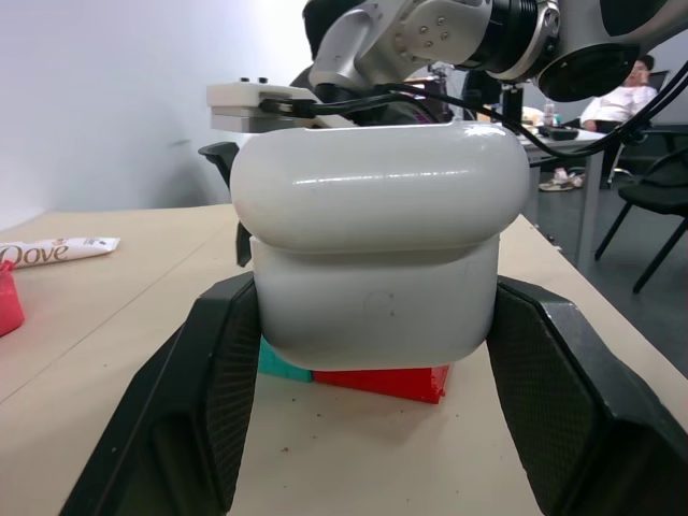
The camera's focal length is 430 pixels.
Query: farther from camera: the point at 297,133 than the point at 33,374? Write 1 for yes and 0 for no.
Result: 0
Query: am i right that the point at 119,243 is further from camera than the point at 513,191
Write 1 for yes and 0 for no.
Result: 1
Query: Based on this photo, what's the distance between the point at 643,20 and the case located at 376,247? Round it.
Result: 30 centimeters
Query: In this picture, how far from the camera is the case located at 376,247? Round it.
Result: 8 centimeters
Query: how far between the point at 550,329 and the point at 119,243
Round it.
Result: 61 centimeters
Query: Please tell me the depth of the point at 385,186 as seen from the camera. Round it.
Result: 7 centimeters
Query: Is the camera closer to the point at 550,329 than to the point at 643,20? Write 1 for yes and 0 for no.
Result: 1
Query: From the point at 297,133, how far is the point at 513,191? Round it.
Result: 4 centimeters
